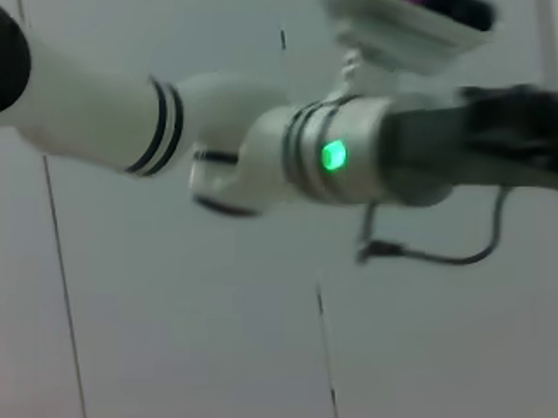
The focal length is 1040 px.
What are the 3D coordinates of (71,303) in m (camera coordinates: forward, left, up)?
(1.574, 0.308, -0.140)

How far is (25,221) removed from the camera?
1.56 m

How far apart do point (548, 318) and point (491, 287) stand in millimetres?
92

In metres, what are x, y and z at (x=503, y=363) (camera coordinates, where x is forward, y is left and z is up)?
(1.519, -0.324, -0.223)

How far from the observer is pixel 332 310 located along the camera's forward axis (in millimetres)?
1538

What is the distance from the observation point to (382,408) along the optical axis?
155.1cm

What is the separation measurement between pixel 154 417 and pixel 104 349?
0.412ft

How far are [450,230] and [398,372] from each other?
0.22 m

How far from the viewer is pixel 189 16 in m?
1.50

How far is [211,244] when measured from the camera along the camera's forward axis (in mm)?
1543

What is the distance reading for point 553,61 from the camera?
4.752 feet

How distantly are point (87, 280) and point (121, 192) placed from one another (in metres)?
0.14

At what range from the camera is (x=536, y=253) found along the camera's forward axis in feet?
4.89

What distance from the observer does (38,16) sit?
1514 mm

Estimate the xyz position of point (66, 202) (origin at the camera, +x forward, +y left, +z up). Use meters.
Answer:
(1.553, 0.314, 0.009)

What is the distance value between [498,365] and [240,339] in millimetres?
377

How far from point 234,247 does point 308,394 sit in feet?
0.80

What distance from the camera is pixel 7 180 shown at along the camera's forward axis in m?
1.55
